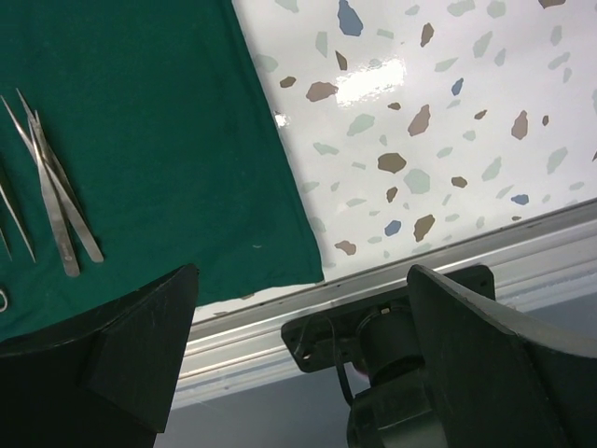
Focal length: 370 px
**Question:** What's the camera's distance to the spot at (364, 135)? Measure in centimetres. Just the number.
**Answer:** 25.7

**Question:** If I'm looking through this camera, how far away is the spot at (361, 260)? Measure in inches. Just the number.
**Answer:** 12.5

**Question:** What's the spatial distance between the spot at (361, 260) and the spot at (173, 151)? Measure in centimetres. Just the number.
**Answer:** 17.3

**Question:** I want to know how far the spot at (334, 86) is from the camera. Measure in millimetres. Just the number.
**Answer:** 238

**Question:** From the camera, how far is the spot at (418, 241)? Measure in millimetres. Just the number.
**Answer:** 311

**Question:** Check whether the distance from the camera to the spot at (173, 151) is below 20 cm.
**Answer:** no

